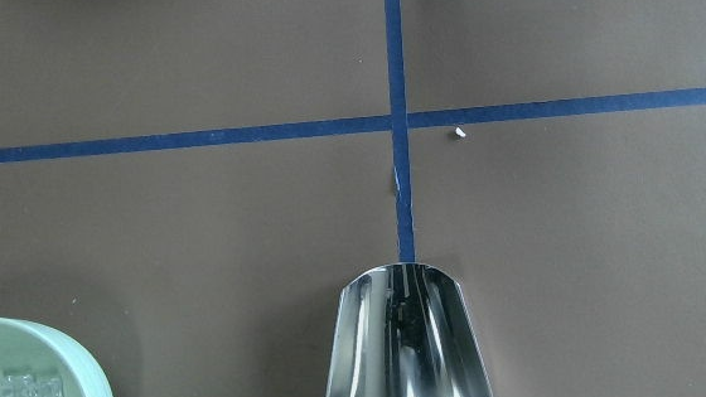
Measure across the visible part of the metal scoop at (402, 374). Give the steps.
Real span ≈ 8.9 cm
Edge pixels: (329, 374), (484, 374)
Apparent span = 484 - 329 = 155 px
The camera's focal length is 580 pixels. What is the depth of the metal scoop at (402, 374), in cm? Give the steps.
Distance = focal length * real span / apparent span = 580 * 8.9 / 155 = 33.3 cm
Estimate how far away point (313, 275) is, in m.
0.37
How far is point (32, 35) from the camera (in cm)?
40.3
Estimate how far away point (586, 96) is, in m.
0.36
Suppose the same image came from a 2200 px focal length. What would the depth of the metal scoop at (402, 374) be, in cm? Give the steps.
Distance = focal length * real span / apparent span = 2200 * 8.9 / 155 = 126.3 cm
